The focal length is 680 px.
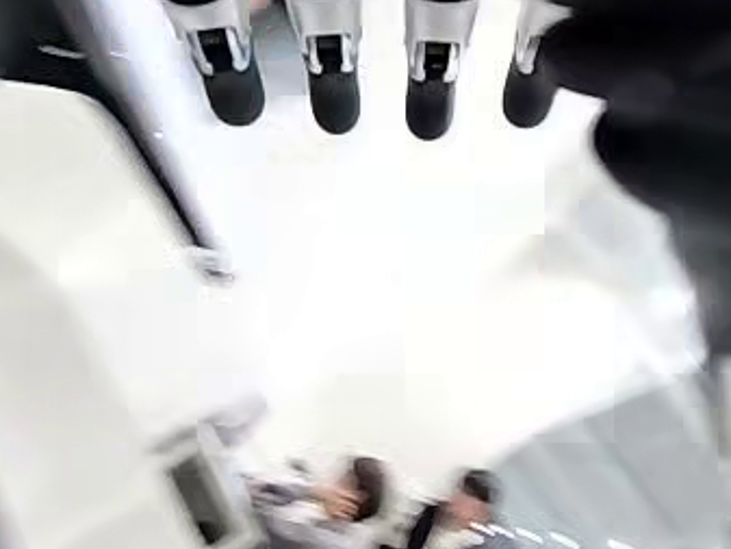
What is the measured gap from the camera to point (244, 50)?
0.172m

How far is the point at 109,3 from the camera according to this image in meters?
0.311

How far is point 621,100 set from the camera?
6.9 centimetres

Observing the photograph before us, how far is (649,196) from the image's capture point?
0.246ft

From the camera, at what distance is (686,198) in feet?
0.236

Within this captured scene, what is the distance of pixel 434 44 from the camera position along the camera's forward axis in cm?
17.1
